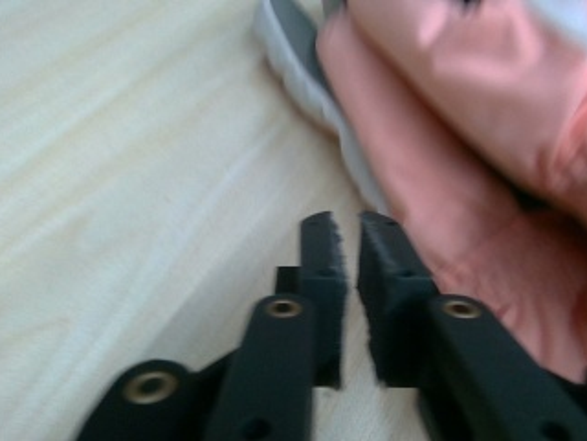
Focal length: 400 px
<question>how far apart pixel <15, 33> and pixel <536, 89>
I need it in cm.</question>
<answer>19.9 centimeters</answer>
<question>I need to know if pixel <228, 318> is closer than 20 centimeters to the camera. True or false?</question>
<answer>True</answer>
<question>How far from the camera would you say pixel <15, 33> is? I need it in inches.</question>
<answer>6.8 inches</answer>
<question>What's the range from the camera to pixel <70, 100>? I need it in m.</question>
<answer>0.161 meters</answer>
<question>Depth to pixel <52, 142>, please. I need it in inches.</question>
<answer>6.0 inches</answer>
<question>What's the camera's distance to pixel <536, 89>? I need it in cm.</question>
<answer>10.1 centimeters</answer>
